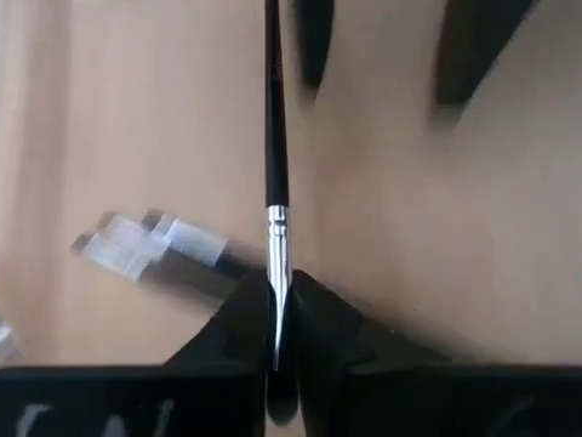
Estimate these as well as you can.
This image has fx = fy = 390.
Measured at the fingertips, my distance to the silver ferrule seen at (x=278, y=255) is 14 mm.
